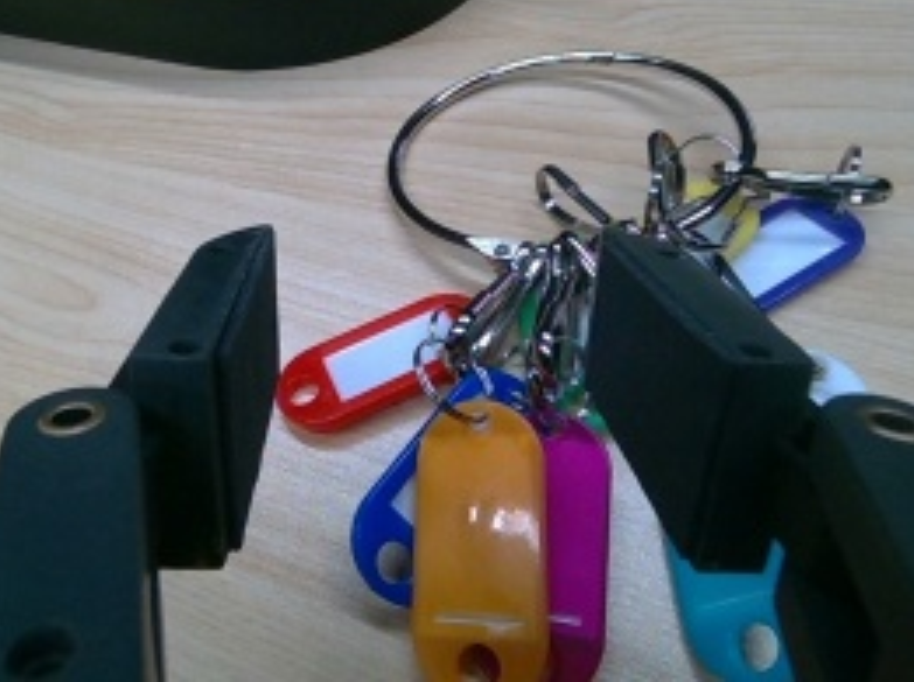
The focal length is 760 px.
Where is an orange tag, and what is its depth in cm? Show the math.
Pixel: (481, 606)
Edge pixels: (418, 542), (544, 542)
Apparent size = 544 - 418 = 126 px
Actual size ~ 2.0 cm
Depth = focal length * actual size / apparent size = 760 * 2.0 / 126 = 12.1 cm
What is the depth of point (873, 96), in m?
0.204
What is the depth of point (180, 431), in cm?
7.2
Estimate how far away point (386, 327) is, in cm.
16.5
